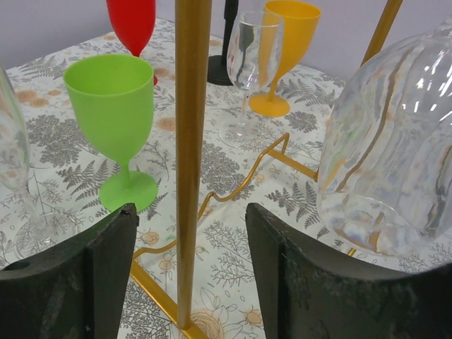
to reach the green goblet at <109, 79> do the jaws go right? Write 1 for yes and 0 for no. 0
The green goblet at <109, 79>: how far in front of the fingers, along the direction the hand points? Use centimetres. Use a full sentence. For the fingertips to be even with the green goblet at <109, 79>, the arm must advance 20.3 cm.
